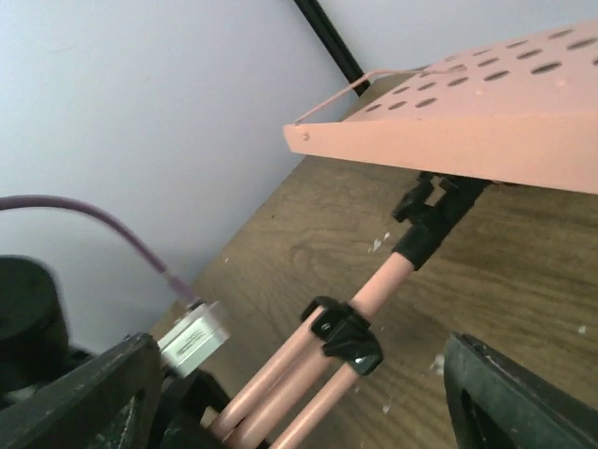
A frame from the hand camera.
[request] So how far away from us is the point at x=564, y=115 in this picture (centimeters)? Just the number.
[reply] 13.8
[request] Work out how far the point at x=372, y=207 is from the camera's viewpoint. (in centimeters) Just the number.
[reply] 46.8
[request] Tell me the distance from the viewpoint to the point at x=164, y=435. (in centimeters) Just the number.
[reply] 21.1
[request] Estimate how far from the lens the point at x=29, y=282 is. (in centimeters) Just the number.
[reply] 20.3
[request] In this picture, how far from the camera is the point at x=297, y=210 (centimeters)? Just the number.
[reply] 60.0
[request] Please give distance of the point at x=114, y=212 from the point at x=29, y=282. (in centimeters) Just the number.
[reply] 49.8
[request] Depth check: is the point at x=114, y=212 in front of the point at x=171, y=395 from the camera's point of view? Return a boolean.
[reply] false
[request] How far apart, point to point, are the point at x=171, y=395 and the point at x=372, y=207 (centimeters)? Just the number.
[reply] 32.1
